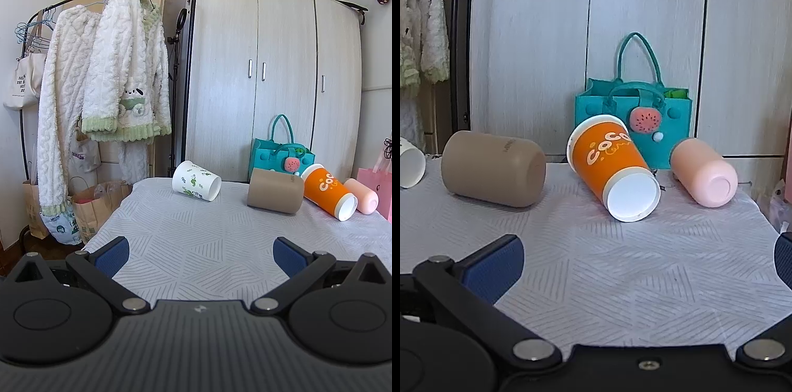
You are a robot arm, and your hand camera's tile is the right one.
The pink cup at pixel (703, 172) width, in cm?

5.9

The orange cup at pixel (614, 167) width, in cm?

7.1

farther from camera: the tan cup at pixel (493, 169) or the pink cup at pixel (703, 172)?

pink cup

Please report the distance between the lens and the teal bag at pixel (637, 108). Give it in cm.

96.1

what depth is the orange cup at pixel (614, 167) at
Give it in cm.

40.8

